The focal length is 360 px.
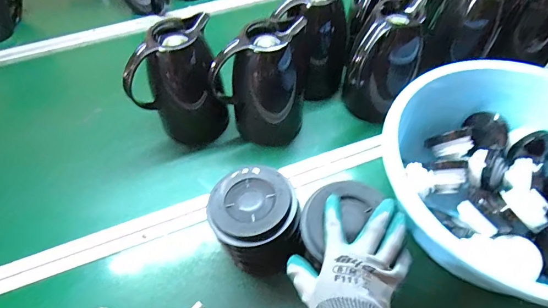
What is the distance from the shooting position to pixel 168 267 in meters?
0.531

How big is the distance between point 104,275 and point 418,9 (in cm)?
64.2

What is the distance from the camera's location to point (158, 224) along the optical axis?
56.8 cm

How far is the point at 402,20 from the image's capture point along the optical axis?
1.887 ft

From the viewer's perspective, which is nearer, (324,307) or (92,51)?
(324,307)

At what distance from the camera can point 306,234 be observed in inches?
17.95

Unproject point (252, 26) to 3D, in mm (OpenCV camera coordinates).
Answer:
(-33, -195, 547)

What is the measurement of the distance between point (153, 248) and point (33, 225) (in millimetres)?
507

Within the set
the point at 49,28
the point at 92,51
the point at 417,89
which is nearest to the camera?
the point at 417,89

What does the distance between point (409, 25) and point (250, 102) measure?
0.285 m

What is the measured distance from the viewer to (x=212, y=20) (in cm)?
86.6

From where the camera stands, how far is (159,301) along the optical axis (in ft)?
1.645

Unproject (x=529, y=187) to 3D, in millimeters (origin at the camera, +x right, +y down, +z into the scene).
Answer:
(381, 50, 531)

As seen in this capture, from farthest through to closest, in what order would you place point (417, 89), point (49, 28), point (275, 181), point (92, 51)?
point (49, 28) → point (92, 51) → point (417, 89) → point (275, 181)

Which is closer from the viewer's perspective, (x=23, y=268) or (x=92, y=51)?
(x=23, y=268)

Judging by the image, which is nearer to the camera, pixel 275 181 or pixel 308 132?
pixel 275 181

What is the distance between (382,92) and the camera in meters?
0.639

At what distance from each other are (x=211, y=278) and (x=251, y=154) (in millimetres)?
249

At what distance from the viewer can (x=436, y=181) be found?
1.756 feet

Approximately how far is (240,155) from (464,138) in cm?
39.1

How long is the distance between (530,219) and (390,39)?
0.342m

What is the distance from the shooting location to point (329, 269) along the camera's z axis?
389 mm

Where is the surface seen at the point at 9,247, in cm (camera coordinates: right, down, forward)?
(-61.2, 21.5, 82.3)
